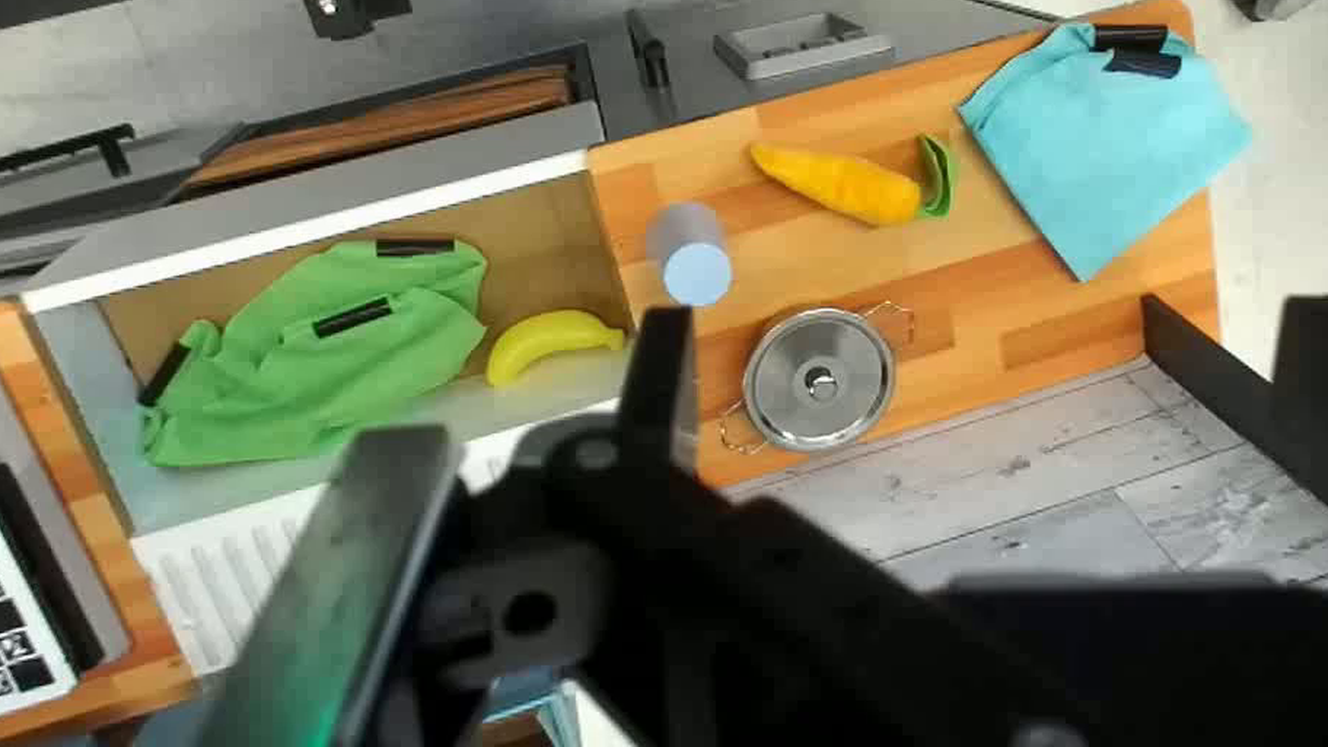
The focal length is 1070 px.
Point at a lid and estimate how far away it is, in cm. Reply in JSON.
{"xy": [838, 400], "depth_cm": 71.0}
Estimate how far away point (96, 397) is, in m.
0.664
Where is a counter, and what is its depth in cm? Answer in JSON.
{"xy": [967, 293], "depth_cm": 71.3}
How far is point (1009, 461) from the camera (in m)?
0.675
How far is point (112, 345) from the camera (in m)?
0.689
